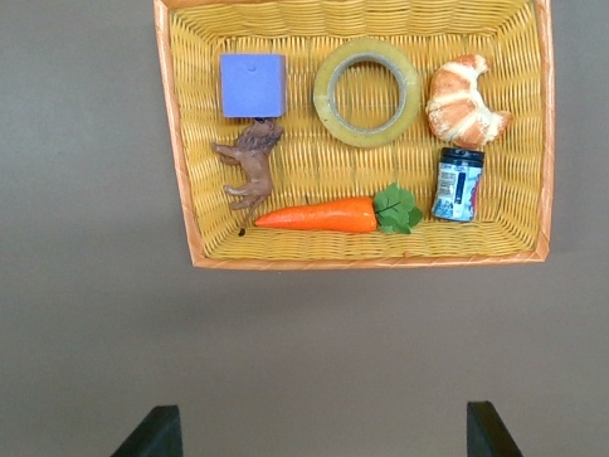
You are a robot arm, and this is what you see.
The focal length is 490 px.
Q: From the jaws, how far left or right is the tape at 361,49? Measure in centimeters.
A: Right: 1.9 centimeters
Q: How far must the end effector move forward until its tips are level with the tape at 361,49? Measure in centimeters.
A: 38.3 centimeters
